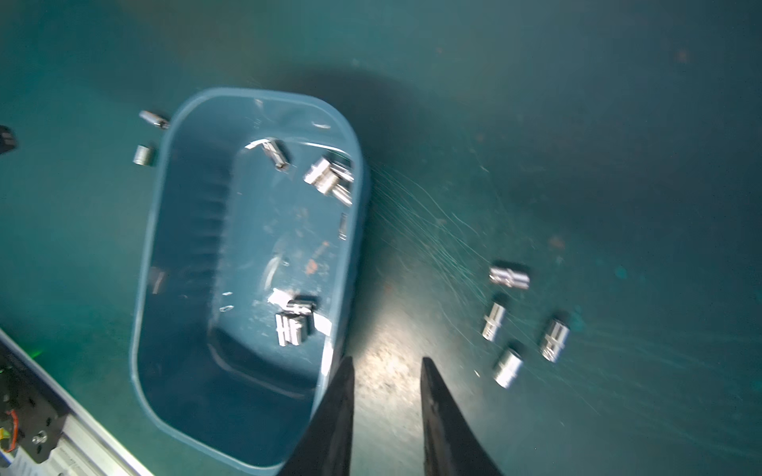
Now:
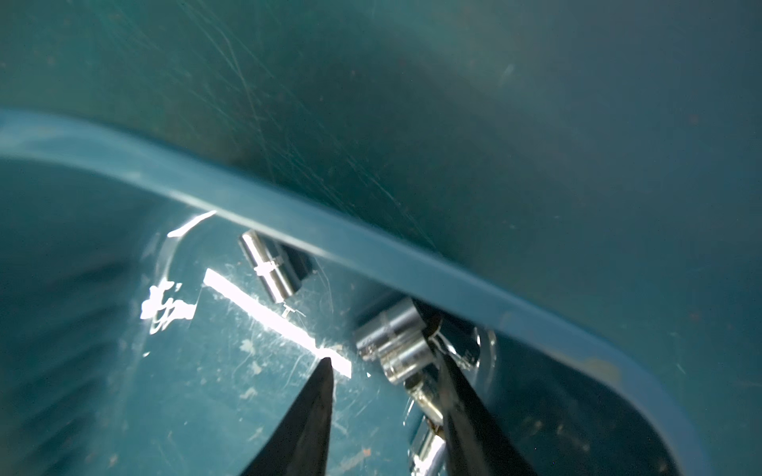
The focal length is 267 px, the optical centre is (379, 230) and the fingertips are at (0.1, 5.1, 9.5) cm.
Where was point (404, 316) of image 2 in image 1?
[325, 166]
